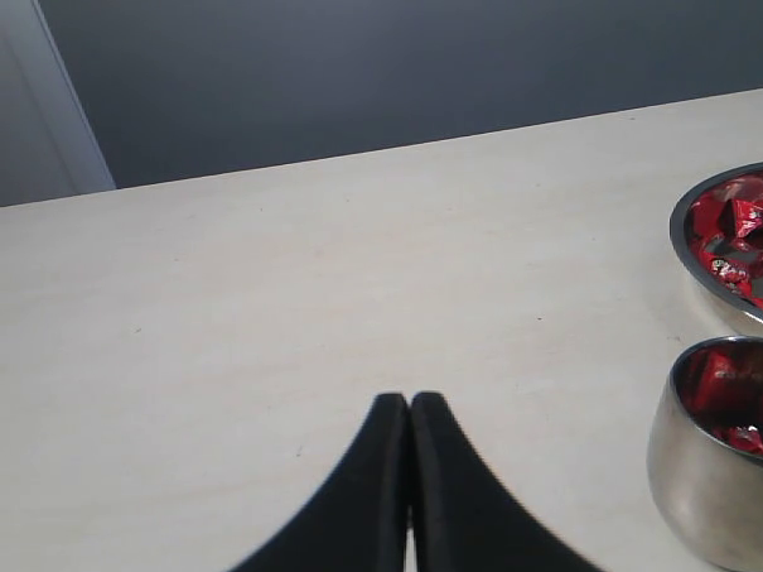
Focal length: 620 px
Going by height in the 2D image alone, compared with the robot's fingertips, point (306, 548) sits lower.
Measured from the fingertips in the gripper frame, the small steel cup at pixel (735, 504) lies 13.0 cm to the right, 10.0 cm down and 9.9 cm forward.
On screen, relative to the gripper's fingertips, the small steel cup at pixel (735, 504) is lower.
